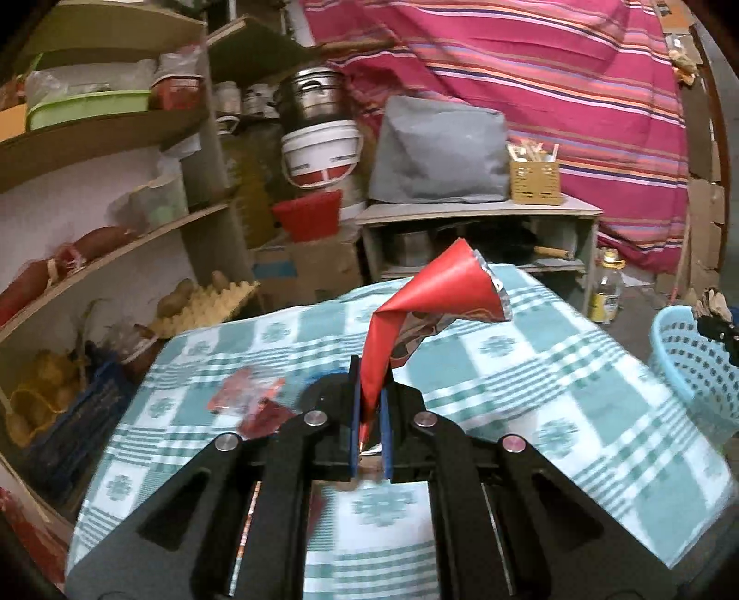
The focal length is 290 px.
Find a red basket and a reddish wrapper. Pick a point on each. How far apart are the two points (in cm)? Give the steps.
Red basket: at (309, 217), depth: about 81.0 cm
Reddish wrapper: at (457, 286), depth: about 8.2 cm
Difference across the image: about 30.2 cm
Depth difference = 81.0 - 8.2 = 72.8 cm
Distance = sqrt(difference across the image^2 + depth difference^2) = sqrt(30.2^2 + 72.8^2) = 78.8 cm
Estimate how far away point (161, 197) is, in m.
0.547
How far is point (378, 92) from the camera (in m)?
0.976
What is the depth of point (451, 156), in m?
0.764
